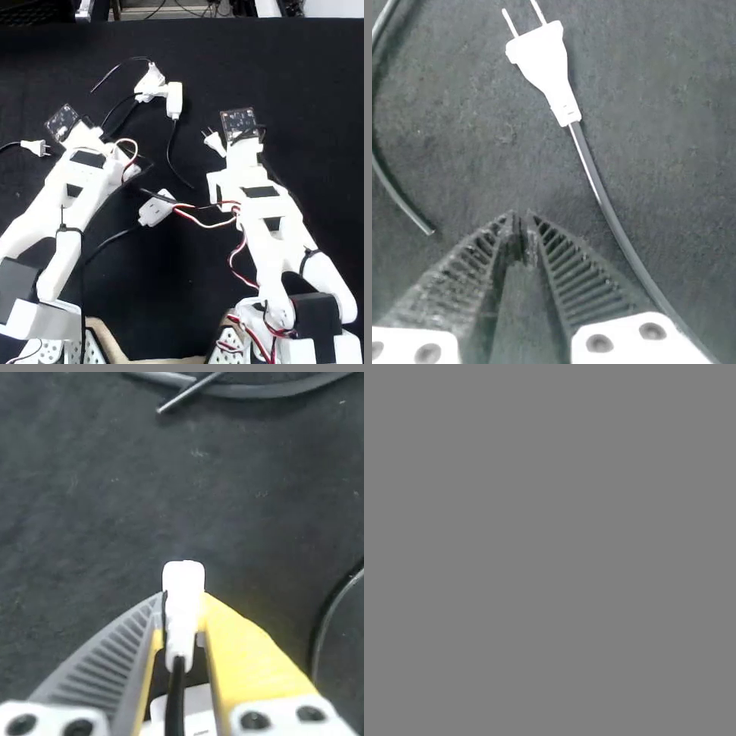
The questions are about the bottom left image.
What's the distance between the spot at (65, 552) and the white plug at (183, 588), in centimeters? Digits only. 4.6
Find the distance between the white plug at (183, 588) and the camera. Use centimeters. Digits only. 12.8
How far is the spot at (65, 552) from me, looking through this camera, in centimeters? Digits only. 13.0
